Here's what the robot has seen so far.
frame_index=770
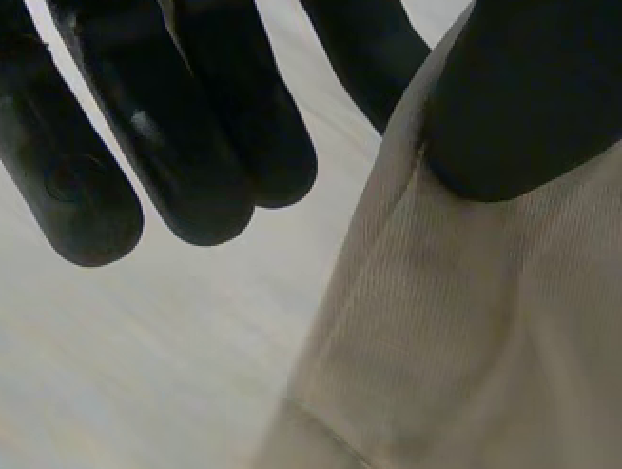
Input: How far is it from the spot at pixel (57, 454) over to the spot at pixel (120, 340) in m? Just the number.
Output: 0.091
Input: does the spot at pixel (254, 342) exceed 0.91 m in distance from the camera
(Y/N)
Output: N
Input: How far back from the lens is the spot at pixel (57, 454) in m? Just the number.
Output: 0.518
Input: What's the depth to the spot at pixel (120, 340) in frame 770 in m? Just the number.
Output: 0.539
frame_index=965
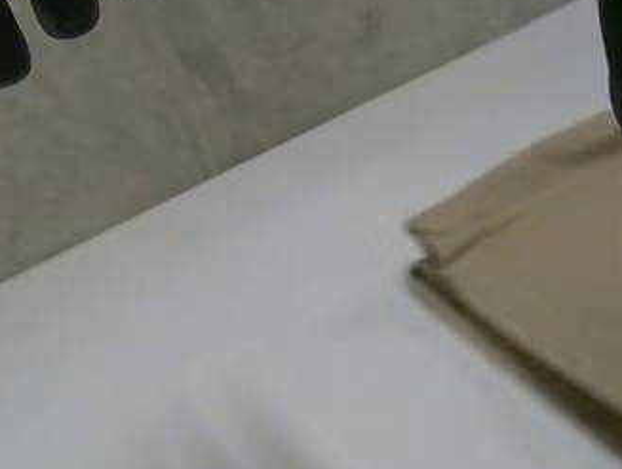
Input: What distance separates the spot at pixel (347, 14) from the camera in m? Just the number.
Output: 0.772
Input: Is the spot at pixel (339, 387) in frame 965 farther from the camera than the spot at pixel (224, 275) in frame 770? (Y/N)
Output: N
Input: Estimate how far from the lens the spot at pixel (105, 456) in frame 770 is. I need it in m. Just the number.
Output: 0.519
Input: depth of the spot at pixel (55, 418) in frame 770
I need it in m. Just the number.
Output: 0.525
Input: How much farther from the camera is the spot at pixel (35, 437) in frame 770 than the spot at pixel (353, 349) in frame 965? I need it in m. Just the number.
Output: 0.143
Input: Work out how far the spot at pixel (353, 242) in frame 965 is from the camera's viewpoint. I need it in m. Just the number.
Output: 0.496
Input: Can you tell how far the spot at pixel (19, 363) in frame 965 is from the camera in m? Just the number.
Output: 0.498
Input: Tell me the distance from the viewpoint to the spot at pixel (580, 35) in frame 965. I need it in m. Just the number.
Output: 0.780
